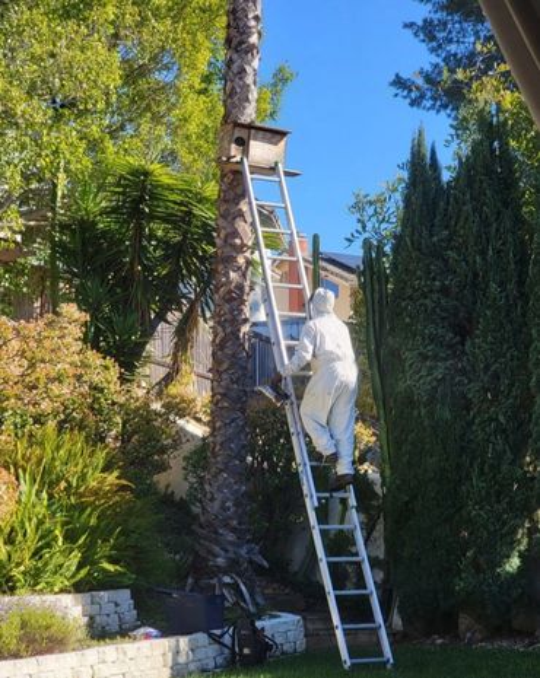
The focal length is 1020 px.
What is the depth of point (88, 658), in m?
7.78
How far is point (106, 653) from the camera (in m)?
7.93
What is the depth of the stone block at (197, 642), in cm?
880.5
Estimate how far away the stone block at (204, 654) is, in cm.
878.9
